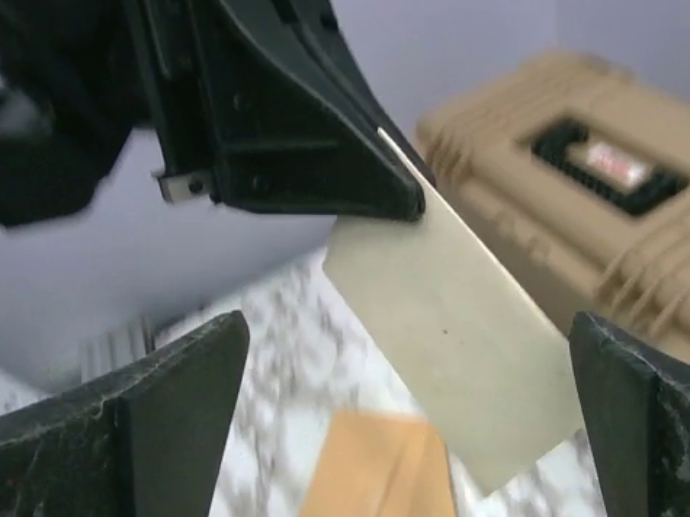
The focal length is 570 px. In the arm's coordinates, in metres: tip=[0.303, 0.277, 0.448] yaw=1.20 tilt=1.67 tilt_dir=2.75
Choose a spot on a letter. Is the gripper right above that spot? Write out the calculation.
Letter: at (461, 327)
Going straight down, the gripper lands at: (449, 446)
Offset right in the image ≈ 0.010 m
Offset up in the image ≈ 0.023 m
Image right, in the arm's axes = (cos(yaw), sin(yaw)) = (cos(1.20), sin(1.20)) = (0.362, 0.932)
Image up, in the arm's axes = (-sin(yaw), cos(yaw)) = (-0.932, 0.362)
Move = offset right × image right + offset up × image up = 0.010 × (0.362, 0.932) + 0.023 × (-0.932, 0.362) = (-0.018, 0.018) m
Goal = tip + move = (0.303, 0.277) + (-0.018, 0.018) = (0.285, 0.295) m
Length of the move = √((-0.018)² + 0.018²) = 0.025 m
Lined up (within 0.02 m)? 0.025 ≥ 0.02, so no
